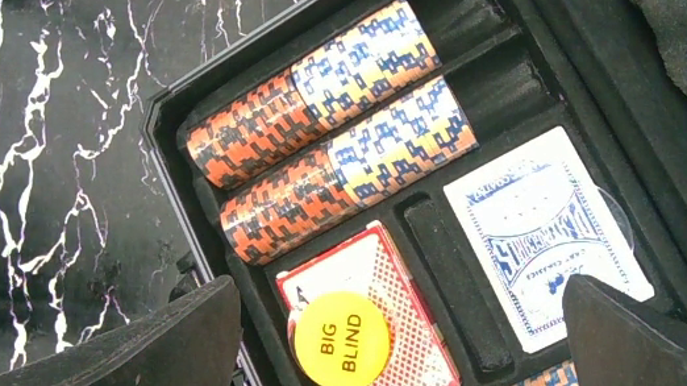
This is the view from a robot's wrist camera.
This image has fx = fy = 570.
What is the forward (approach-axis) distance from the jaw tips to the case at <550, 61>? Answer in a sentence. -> Moving straight along its axis, the tool tip reaches the level of the case at <550, 61> after 140 millimeters.
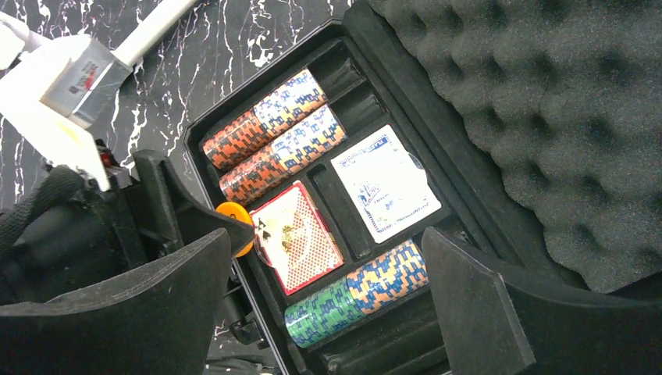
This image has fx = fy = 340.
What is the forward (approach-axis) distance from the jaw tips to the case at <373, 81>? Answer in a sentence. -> Moving straight along its axis, the tool tip reaches the level of the case at <373, 81> after 194 millimeters.
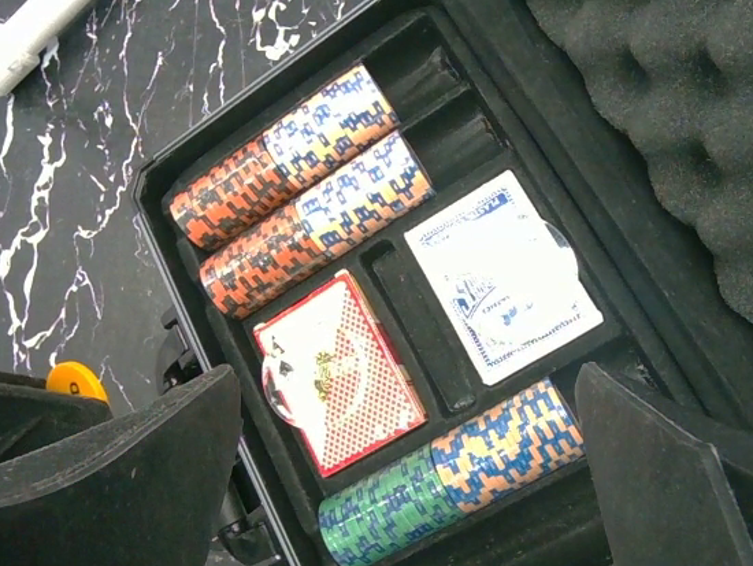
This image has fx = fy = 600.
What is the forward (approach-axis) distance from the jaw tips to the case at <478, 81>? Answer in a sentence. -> Moving straight along its axis, the tool tip reaches the level of the case at <478, 81> after 195 millimeters.
